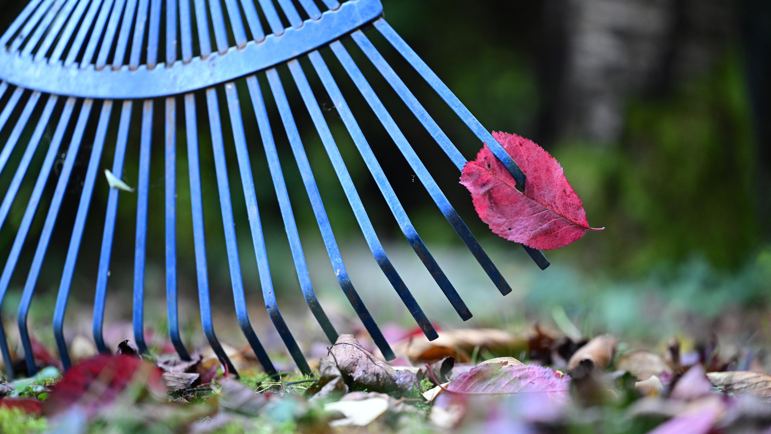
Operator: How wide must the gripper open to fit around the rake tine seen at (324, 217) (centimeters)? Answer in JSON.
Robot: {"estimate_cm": 0.5}
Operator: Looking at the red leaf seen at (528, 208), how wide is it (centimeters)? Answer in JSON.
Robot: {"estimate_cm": 4.5}
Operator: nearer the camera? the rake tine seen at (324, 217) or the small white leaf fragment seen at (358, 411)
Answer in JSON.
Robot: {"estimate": "small white leaf fragment"}
